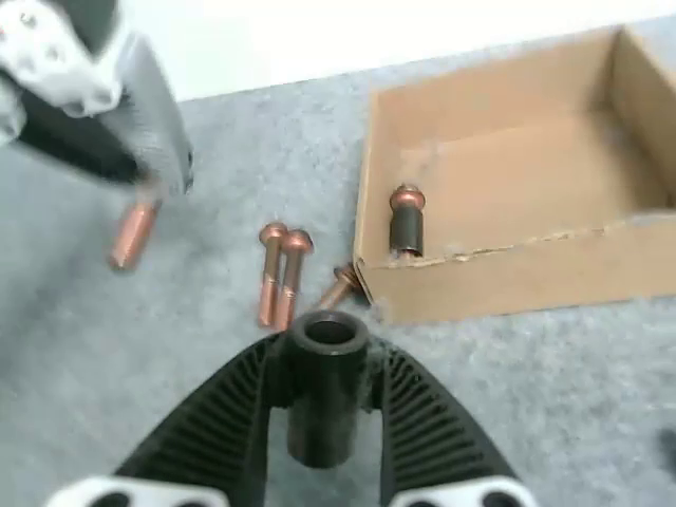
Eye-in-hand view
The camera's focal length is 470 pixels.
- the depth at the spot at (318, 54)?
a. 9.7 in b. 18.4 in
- b.
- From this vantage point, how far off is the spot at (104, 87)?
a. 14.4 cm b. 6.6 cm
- a.
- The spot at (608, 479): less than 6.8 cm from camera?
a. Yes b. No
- b.
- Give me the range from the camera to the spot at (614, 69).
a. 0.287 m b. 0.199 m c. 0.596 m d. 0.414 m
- a.
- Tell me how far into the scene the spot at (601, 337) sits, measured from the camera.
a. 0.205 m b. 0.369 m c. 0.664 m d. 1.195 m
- a.
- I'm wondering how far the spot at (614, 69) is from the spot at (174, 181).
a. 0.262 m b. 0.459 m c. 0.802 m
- a.
